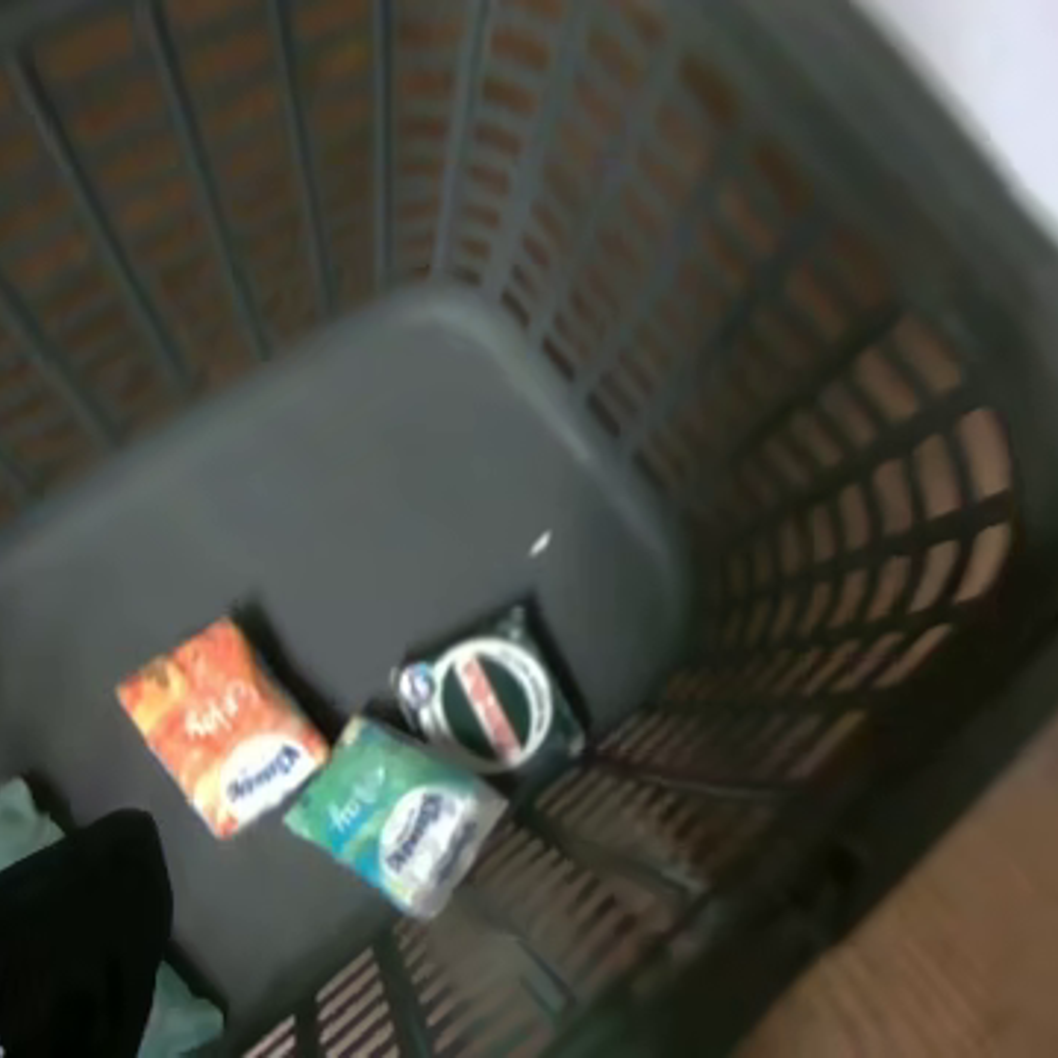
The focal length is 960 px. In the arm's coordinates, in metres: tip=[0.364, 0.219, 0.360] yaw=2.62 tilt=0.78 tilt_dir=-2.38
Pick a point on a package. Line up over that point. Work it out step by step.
Package: at (239, 747)
Spot straight below the gripper: (416, 821)
Gap right in the image ≈ -0.068 m
Gap up in the image ≈ 0.027 m
Image right, in the arm's axes = (cos(yaw), sin(yaw)) = (cos(2.62), sin(2.62)) = (-0.867, 0.498)
Image up, in the arm's axes = (-sin(yaw), cos(yaw)) = (-0.498, -0.867)
Move = gap right * image right + gap up * image up = -0.068 * (-0.867, 0.498) + 0.027 * (-0.498, -0.867) = (0.046, -0.057) m
New position = tip + move = (0.364, 0.219) + (0.046, -0.057) = (0.410, 0.162) m
Distance to move = sqrt(0.046^2 + (-0.057)^2) = 0.073 m
Lined up before the move (within 0.02 m)? 0.073 >= 0.02, so no
